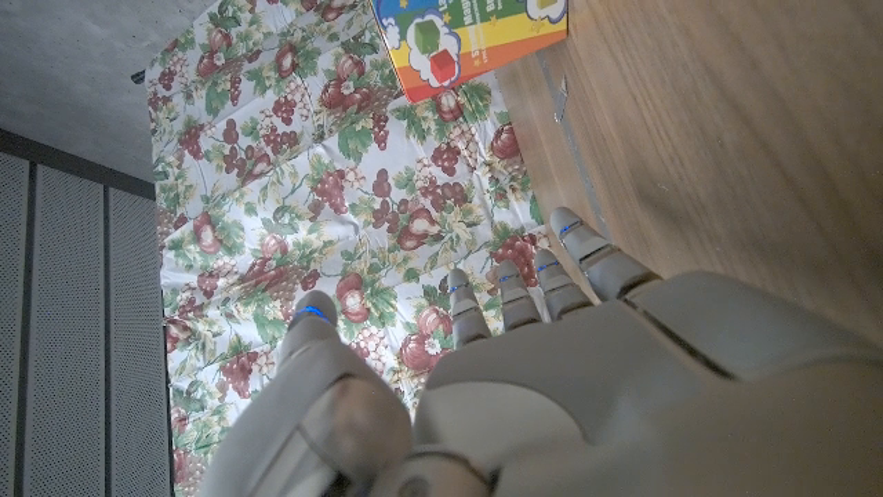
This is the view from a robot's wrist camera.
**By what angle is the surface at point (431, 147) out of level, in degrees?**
89°

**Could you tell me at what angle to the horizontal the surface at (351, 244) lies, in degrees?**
89°

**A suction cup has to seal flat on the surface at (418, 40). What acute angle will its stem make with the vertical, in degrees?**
89°

